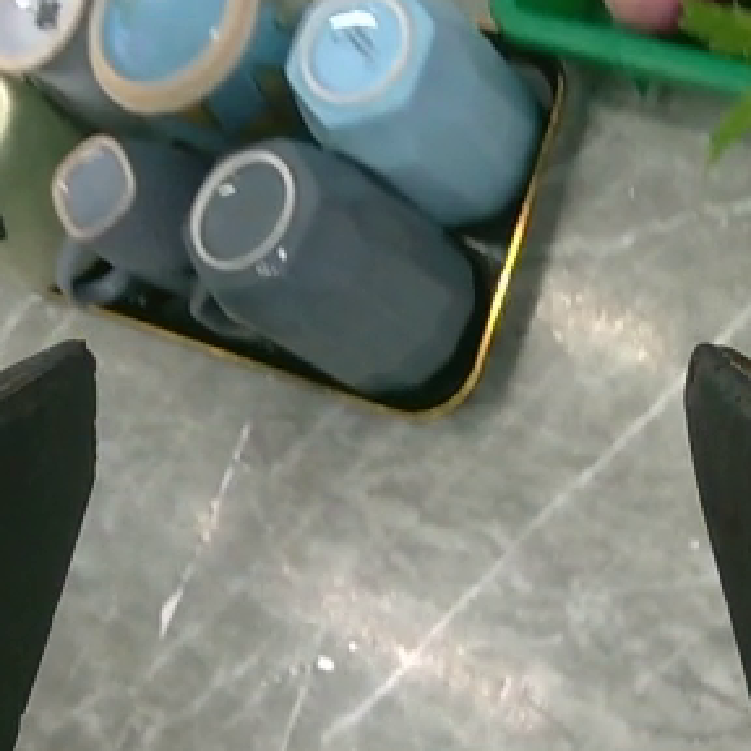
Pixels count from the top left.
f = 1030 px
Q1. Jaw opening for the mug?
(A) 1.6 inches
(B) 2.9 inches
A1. (B)

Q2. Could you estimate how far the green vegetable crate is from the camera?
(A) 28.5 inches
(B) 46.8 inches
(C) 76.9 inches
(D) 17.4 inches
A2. (D)

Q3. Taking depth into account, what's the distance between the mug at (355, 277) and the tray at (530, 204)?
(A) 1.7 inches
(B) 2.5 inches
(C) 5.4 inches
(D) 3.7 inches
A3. (D)

